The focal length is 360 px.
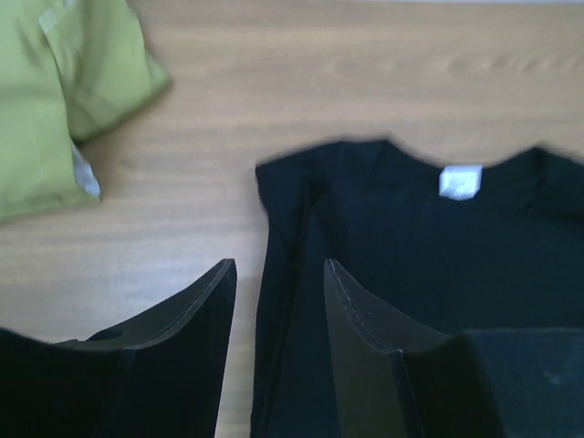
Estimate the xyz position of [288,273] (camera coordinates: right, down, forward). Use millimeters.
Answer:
(-4, 33, 236)

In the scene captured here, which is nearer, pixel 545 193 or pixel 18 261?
pixel 18 261

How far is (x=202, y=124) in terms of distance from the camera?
0.26 metres

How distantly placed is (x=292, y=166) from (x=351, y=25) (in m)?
0.13

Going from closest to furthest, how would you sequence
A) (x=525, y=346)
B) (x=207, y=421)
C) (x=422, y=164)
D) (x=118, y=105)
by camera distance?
(x=525, y=346) < (x=207, y=421) < (x=118, y=105) < (x=422, y=164)

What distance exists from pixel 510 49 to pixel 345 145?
0.17 m

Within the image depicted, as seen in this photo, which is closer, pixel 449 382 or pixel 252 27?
pixel 449 382

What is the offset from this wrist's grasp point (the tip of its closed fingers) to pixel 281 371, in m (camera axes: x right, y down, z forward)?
(-0.002, 0.074, 0.073)

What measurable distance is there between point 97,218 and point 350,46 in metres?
0.23

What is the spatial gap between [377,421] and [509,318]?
235 millimetres

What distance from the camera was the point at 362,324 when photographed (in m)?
0.08

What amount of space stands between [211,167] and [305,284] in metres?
0.11

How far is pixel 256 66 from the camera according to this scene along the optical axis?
27.2cm

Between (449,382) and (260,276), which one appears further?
(260,276)

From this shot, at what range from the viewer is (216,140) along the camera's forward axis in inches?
10.31

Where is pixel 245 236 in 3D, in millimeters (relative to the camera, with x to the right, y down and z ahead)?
(-35, 9, 253)

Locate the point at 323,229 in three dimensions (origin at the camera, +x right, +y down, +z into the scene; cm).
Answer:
(1.9, 0.4, 23.8)

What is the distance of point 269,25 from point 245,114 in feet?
0.25

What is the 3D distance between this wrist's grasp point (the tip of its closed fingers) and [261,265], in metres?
0.10

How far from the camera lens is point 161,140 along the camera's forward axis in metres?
0.26

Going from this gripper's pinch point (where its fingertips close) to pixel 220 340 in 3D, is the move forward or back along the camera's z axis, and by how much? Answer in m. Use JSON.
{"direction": "back", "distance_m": 0.037}

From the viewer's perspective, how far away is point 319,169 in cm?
25.0

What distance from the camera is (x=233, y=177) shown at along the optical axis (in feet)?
0.85

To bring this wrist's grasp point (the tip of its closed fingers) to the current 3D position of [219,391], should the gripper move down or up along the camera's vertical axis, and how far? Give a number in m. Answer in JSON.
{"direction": "down", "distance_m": 0.034}

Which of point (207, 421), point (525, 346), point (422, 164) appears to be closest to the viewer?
point (525, 346)

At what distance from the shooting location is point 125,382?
52 mm

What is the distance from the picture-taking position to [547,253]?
0.843 ft
